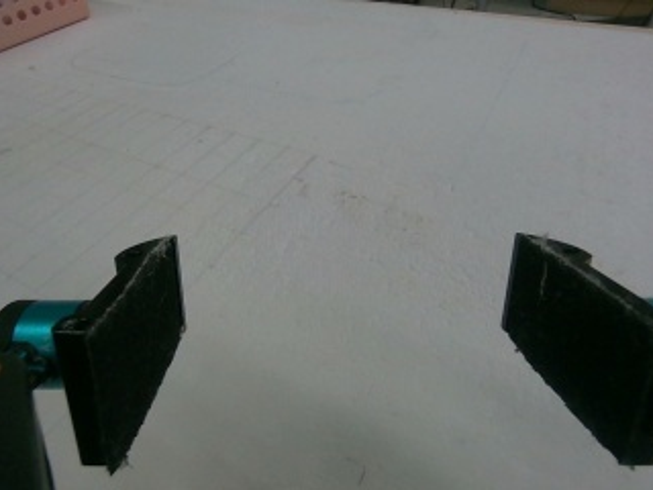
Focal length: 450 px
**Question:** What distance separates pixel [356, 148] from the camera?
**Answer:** 25.5 cm

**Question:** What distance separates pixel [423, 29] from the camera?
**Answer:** 38.3 cm

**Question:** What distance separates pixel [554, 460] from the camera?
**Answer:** 13.3 cm

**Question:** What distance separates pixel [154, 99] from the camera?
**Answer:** 30.9 cm

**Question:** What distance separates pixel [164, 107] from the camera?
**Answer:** 30.0 cm

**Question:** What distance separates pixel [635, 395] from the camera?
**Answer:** 6.9 cm

